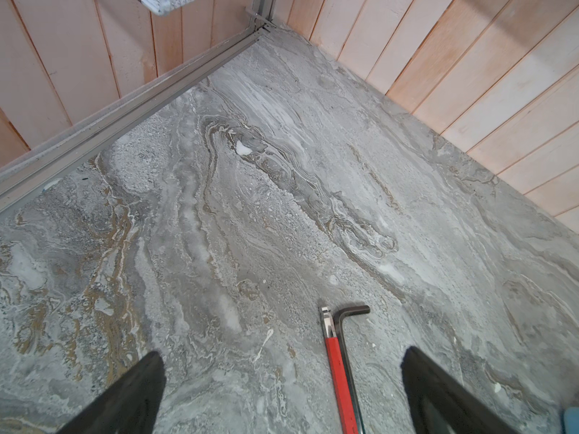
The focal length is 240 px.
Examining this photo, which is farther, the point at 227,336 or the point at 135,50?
the point at 135,50

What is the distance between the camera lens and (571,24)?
364 millimetres

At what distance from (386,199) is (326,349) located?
0.213 m

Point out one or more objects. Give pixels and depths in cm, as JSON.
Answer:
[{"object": "red-sleeved hex key", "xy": [336, 375], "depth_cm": 21.4}, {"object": "black hex key", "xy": [350, 312], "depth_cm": 24.8}]

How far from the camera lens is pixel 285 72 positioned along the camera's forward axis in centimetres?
40.4

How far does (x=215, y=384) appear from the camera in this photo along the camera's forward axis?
187 mm

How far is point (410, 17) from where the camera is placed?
0.426m

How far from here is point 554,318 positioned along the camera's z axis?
1.179 feet

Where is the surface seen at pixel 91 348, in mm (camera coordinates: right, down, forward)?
(-145, 90, 172)

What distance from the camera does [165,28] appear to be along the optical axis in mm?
333

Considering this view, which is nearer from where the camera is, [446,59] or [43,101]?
[43,101]

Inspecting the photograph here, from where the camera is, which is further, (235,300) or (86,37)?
(86,37)

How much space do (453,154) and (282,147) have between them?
35.2cm

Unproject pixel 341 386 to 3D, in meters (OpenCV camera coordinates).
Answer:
(0.046, 0.139, 0.212)

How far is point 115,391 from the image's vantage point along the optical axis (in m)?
0.070

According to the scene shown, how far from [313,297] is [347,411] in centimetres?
9.2

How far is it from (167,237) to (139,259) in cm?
2.9

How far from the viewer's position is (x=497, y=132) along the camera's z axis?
47.5cm
